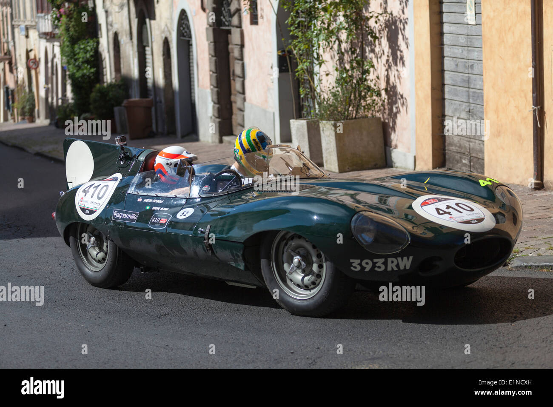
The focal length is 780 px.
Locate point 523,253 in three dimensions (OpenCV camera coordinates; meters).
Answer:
(2.01, 0.40, 6.29)

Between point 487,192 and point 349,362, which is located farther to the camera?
point 487,192

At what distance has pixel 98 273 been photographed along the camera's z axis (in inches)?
245

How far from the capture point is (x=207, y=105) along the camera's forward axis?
63.1ft

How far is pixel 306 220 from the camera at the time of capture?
4.75 metres

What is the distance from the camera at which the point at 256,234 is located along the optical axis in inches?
198

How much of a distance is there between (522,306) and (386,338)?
3.48ft

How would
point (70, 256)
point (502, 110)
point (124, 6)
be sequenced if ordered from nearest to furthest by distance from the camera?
point (70, 256)
point (502, 110)
point (124, 6)

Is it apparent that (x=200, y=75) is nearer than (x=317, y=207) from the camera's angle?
No

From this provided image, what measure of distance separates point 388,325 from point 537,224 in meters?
3.07

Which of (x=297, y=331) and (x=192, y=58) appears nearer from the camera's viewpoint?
(x=297, y=331)

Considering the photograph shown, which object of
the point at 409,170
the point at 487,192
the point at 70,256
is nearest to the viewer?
the point at 487,192

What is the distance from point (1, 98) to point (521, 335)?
4899 cm

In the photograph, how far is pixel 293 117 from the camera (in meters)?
15.5

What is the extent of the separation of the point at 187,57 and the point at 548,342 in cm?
1762

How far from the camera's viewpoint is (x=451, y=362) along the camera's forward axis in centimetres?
412

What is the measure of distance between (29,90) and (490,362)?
132 feet

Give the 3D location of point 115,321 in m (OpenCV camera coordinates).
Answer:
(-1.11, 0.81, 5.32)

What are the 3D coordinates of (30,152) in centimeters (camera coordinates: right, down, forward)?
(-656, -137, 2066)

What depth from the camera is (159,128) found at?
74.6 feet

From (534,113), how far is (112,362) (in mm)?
6388

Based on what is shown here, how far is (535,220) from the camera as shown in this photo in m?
7.49

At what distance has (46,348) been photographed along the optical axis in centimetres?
479
